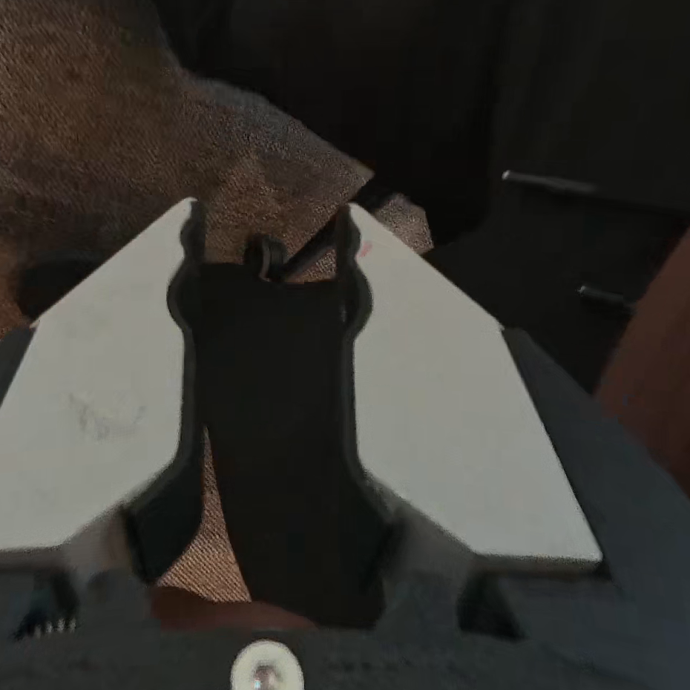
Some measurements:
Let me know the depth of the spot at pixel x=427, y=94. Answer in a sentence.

It's about 14.6 inches away.

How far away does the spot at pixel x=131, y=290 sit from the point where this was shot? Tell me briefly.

Somewhere near 3.8 inches.

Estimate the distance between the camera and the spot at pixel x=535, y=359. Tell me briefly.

3.7 inches.

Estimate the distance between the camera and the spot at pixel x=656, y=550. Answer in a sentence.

Its depth is about 2.8 inches.

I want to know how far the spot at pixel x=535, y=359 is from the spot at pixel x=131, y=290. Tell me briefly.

Straight line: 2.6 inches.

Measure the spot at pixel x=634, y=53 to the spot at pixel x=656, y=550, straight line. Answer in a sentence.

That's roughly 10.2 inches.

